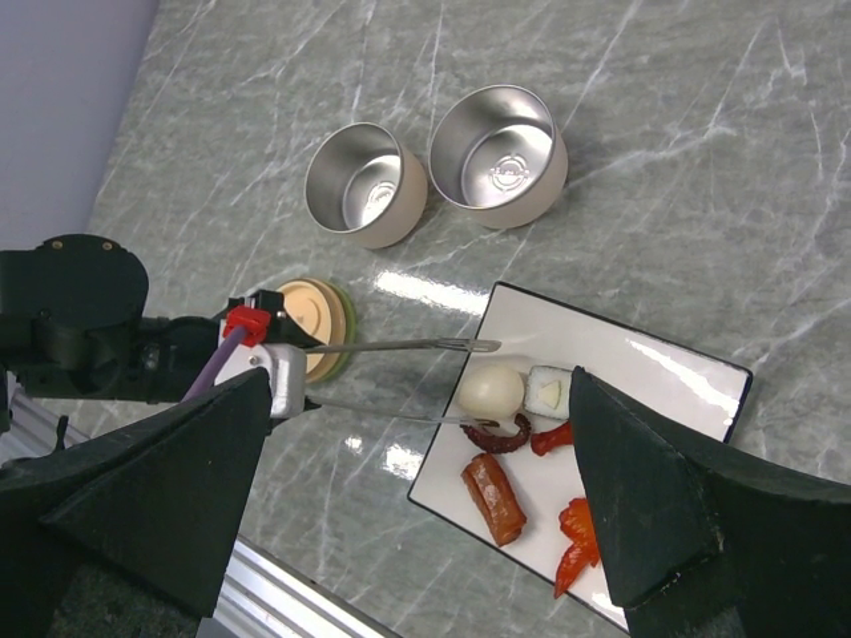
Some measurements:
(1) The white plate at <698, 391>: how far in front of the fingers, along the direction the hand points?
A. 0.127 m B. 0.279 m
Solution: A. 0.127 m
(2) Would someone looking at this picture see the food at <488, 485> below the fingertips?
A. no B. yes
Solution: B. yes
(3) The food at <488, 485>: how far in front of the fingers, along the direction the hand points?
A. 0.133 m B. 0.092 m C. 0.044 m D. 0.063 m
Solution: B. 0.092 m
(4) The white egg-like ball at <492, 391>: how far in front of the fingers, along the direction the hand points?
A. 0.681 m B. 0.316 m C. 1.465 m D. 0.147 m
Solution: D. 0.147 m
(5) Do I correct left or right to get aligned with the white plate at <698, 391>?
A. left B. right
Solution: B. right
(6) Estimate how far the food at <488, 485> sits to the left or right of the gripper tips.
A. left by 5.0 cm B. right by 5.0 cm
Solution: B. right by 5.0 cm
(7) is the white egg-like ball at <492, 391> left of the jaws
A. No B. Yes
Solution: A. No
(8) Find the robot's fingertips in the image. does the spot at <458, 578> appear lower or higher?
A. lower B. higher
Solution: A. lower
